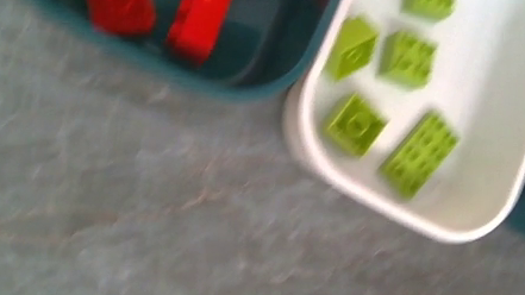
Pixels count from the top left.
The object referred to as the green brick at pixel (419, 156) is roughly 6.3 cm long.
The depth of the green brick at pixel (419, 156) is 33.7 cm.
